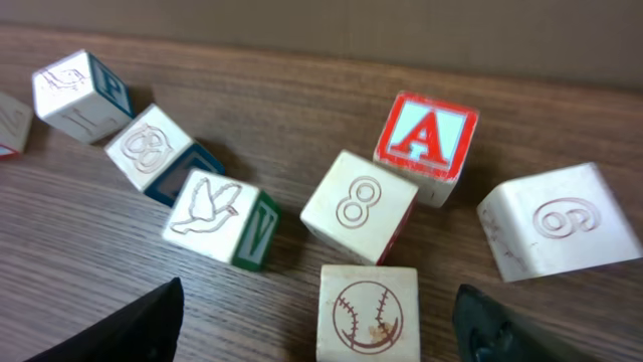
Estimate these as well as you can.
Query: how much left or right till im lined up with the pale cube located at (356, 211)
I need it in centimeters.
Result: Right: 1.3 cm.
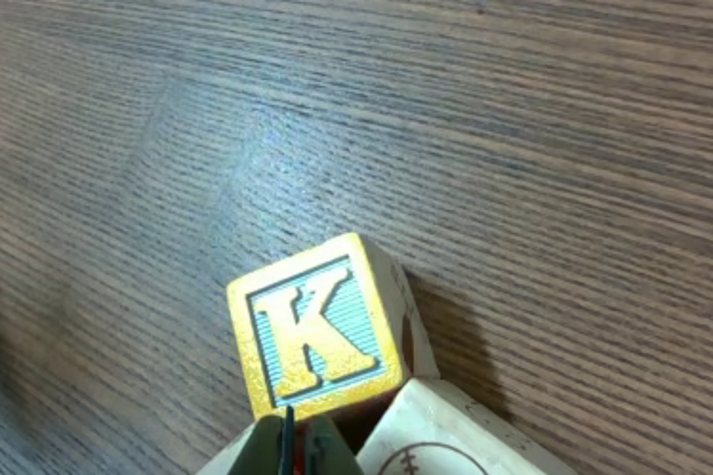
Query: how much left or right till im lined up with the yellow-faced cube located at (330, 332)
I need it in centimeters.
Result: Right: 0.6 cm.
